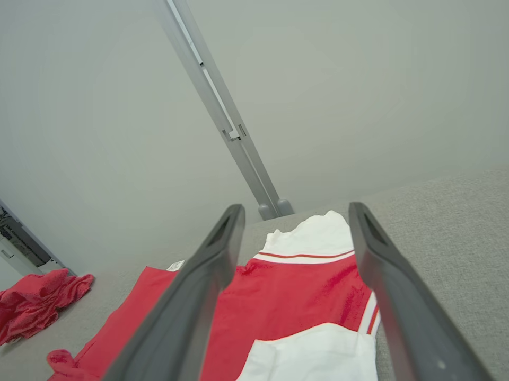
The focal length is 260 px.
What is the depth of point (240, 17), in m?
0.607
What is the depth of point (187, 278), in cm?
7.3
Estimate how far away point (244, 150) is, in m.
0.775
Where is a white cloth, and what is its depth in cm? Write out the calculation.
Location: (326, 353)
Opposite edges: (249, 351), (375, 351)
Size in the image = 375 − 249 = 126 px
Real size ≈ 11.3 cm
Distance = focal length × real size ÷ size in the image = 260 × 11.3 ÷ 126 = 23.3 cm
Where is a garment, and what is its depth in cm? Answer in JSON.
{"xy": [19, 310], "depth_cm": 45.4}
